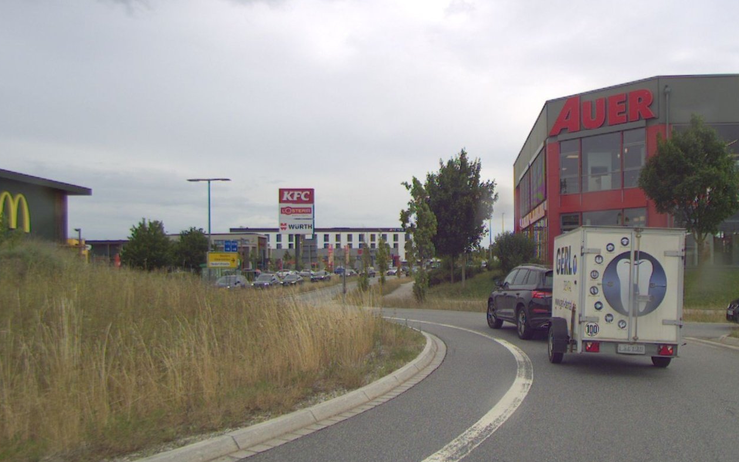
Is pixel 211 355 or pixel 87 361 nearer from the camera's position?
pixel 87 361

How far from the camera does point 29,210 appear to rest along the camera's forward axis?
52.7 meters

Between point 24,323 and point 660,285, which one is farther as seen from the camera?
point 24,323

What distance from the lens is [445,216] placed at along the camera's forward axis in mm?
33852

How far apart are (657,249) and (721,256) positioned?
3254cm

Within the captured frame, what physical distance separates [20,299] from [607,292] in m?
7.98

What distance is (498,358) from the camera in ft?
28.6

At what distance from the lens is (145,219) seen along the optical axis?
60.8 m

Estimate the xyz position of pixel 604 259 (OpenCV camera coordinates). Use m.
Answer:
(3.22, 0.37, 7.59)

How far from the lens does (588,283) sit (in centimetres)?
764

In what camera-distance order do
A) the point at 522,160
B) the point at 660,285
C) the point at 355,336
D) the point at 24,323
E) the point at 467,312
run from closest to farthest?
the point at 660,285 → the point at 24,323 → the point at 355,336 → the point at 467,312 → the point at 522,160

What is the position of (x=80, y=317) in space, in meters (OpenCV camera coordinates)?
(-3.58, 1.06, 7.66)

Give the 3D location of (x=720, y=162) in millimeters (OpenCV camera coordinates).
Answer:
(15710, -2974, 24379)

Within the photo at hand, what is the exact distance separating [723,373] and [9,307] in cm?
985

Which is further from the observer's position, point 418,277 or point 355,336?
point 418,277

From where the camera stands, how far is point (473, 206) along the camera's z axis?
33821mm

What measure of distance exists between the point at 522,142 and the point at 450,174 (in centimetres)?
1670

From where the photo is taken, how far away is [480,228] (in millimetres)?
34455

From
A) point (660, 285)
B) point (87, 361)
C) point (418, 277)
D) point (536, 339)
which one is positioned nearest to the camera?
point (87, 361)

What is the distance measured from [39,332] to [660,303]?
7.93 meters

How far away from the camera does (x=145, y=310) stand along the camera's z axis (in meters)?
9.95

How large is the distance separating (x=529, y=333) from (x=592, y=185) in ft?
82.9

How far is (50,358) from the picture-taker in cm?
679
